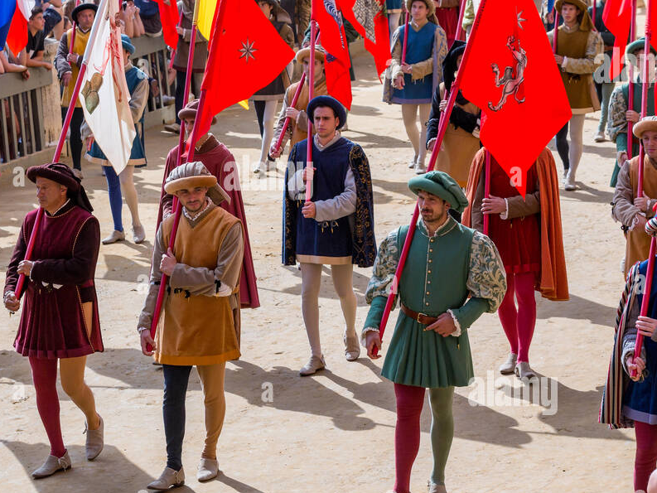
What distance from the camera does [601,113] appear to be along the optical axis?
629 inches

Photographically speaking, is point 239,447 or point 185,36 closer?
point 239,447

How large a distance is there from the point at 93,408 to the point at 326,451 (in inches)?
52.1

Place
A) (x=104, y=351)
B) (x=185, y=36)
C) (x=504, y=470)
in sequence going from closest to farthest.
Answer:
(x=504, y=470), (x=104, y=351), (x=185, y=36)

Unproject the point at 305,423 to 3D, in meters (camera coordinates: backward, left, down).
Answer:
(-8.46, 0.14, 1.04)

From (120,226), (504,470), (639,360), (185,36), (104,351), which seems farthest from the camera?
(185,36)

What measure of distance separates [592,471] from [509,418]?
93cm

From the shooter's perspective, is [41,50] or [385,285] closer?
[385,285]

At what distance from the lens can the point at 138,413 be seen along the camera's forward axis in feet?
28.6

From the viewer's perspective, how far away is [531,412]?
8557 mm

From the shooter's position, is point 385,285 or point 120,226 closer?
point 385,285

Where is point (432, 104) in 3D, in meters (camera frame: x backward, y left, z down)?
(-13.32, -0.96, -1.32)

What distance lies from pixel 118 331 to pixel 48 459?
8.15 feet

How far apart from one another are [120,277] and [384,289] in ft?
16.1

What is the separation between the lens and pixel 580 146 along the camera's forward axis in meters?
13.4

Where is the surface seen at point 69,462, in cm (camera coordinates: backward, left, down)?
(-783, 142, 119)

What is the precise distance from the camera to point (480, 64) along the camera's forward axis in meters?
7.78

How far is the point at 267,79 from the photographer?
27.8 ft

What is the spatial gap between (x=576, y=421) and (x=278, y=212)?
5.27m

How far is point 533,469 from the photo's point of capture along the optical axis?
7.68 m

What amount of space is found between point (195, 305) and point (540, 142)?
2166mm

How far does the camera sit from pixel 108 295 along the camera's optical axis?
36.4 feet

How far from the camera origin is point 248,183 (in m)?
14.3
